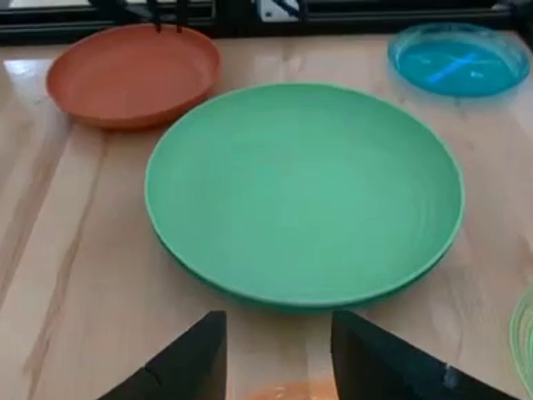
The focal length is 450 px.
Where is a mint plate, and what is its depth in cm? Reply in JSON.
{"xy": [304, 192], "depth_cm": 39.0}
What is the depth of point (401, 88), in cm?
50.3
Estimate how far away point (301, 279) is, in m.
0.33
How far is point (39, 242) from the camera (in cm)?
38.4
